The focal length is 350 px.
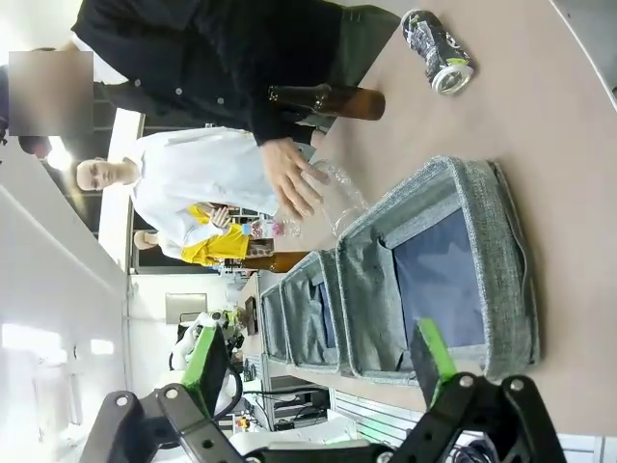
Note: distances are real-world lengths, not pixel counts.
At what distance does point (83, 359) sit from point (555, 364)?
3.77 meters

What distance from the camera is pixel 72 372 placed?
8.290 ft

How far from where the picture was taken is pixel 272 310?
1.11 m

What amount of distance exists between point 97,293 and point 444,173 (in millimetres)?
4430

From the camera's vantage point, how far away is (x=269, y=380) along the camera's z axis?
2.24m

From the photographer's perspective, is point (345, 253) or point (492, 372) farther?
point (345, 253)

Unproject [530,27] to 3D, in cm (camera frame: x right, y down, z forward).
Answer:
(23.2, -22.1, 26.2)

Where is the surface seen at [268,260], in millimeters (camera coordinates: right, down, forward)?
(-102, 57, 869)

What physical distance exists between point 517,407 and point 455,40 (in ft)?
1.47

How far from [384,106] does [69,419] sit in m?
3.24

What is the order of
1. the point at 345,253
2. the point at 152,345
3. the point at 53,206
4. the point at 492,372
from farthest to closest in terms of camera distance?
1. the point at 152,345
2. the point at 53,206
3. the point at 345,253
4. the point at 492,372

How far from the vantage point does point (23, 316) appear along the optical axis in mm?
1896

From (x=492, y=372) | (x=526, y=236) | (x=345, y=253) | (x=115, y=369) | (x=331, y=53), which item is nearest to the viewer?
(x=492, y=372)

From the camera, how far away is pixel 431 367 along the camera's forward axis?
0.11m

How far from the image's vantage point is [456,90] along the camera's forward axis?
37.8 centimetres

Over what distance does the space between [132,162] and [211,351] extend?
152.2cm

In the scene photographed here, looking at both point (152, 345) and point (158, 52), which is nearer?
point (158, 52)

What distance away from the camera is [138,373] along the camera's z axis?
4.41 m

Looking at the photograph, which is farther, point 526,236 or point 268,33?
point 268,33

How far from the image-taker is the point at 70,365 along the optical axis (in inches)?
99.53

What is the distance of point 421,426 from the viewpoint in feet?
0.26

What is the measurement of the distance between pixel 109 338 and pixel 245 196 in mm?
3558

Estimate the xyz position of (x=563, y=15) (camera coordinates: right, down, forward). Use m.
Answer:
(0.248, -0.217, 0.220)
